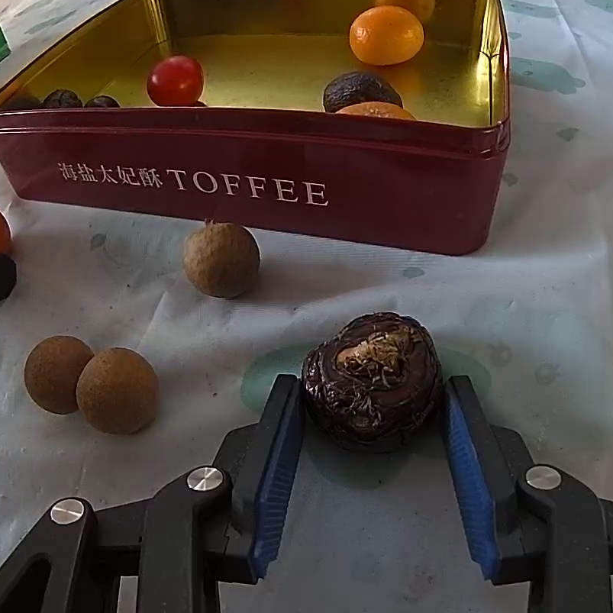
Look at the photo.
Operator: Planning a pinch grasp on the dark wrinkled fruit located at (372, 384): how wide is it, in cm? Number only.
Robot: 3.5
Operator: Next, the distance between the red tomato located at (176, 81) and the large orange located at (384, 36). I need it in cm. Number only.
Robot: 11.2
